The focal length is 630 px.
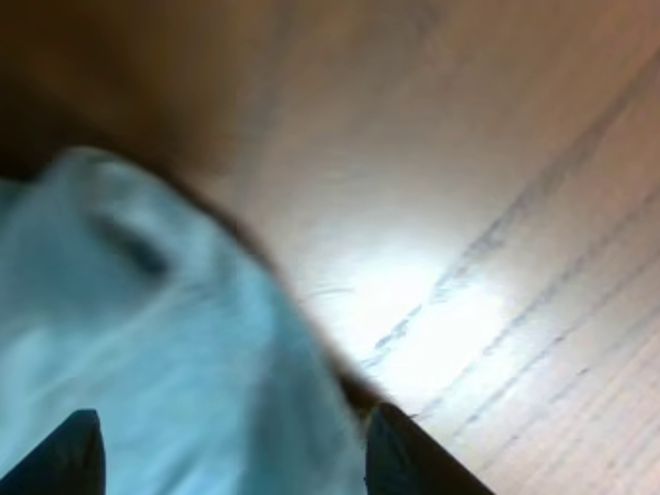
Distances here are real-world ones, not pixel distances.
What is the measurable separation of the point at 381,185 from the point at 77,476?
0.091 metres

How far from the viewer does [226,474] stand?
0.163m

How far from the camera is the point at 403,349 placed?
0.532 feet

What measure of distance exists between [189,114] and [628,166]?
102mm

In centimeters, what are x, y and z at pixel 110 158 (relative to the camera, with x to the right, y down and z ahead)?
(-4.6, -1.9, 12.7)

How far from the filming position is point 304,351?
0.154 m

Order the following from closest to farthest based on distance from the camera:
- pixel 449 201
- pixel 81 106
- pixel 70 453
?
pixel 70 453
pixel 81 106
pixel 449 201

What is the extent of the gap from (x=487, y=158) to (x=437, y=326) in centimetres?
4.3

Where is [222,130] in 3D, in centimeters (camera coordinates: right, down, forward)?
(-2.3, -2.5, 13.1)

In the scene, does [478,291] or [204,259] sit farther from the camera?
[478,291]

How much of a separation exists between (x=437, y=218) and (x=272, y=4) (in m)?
0.061

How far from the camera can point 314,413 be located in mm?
158

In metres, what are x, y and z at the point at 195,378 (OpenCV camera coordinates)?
(-0.033, 0.032, 0.152)

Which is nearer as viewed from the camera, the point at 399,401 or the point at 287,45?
the point at 287,45

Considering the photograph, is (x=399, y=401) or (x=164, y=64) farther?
(x=399, y=401)

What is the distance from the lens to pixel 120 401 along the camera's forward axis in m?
0.151

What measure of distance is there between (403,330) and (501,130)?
0.173 ft

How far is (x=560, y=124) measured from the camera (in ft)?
0.487

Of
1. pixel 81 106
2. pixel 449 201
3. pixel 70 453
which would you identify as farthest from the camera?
pixel 449 201

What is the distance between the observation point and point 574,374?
6.96 inches

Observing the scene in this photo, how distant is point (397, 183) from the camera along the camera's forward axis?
0.475 ft

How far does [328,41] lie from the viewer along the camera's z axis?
0.423 feet

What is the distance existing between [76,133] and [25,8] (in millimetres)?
26
